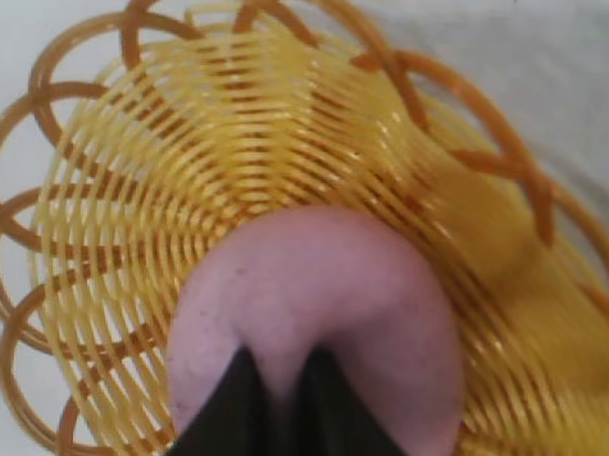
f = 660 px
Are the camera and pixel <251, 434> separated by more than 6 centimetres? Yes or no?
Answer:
Yes.
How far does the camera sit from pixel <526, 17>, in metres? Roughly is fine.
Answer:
Roughly 0.14 metres.
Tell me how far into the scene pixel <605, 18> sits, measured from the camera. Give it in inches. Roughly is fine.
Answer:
Roughly 5 inches.
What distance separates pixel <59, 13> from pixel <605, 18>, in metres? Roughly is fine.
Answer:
Roughly 0.14 metres.
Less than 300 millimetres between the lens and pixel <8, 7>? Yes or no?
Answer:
Yes.
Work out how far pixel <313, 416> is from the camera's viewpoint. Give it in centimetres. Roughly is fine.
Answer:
Roughly 10 centimetres.
